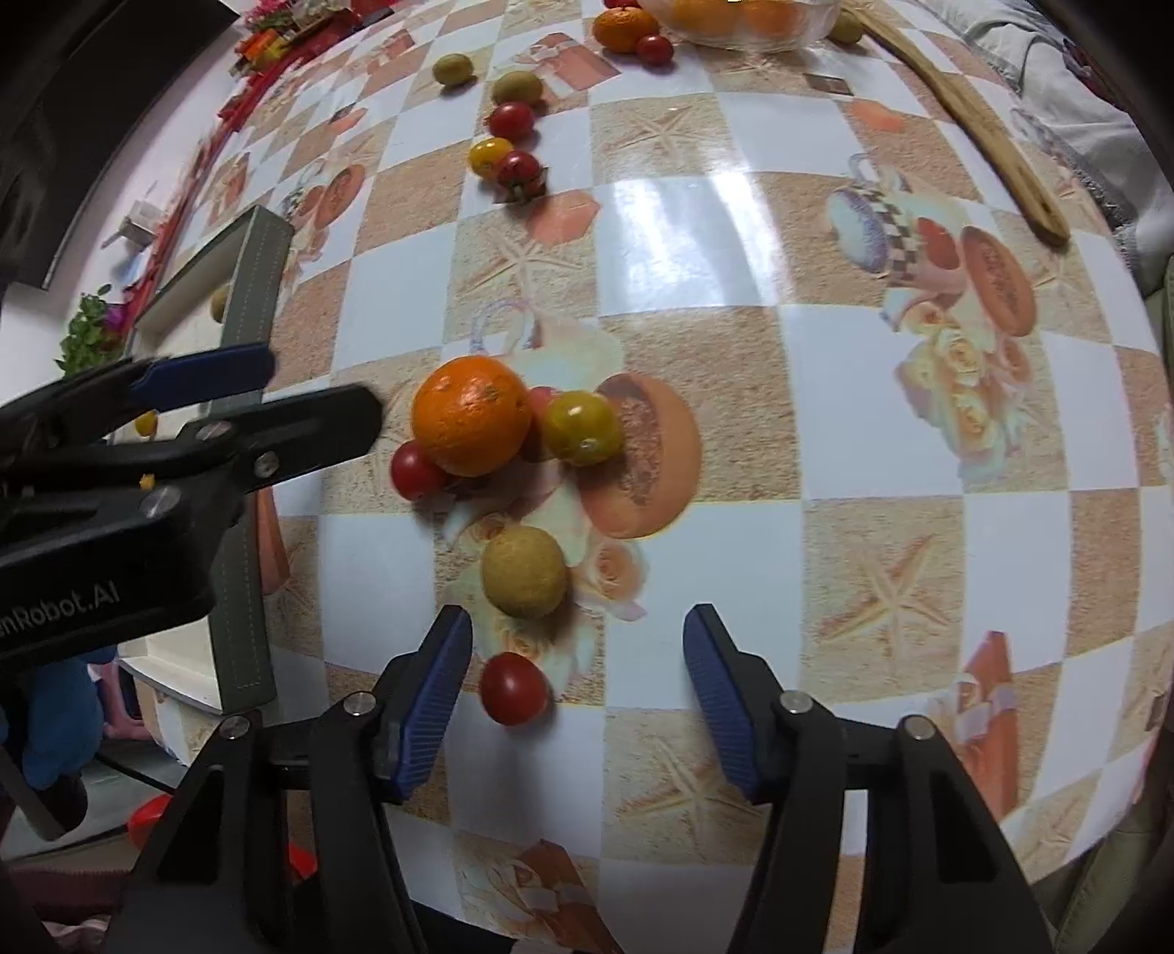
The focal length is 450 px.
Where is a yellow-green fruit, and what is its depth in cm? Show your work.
Location: (523, 571)
Edges: (524, 525), (524, 618)
Apparent span = 618 - 525 = 93 px
True span: about 2.7 cm
Distance = focal length * true span / apparent span = 450 * 2.7 / 93 = 13.1 cm
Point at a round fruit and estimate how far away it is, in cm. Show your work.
Location: (470, 409)
Edges: (429, 458), (513, 373)
Apparent span = sqrt((513 - 429)^2 + (458 - 373)^2) = 120 px
True span: about 3.6 cm
Distance = focal length * true span / apparent span = 450 * 3.6 / 120 = 13.5 cm
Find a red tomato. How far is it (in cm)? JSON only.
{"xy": [515, 693], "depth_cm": 12.8}
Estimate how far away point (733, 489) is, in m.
0.132
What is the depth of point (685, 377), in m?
0.138
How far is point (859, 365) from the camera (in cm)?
12.2
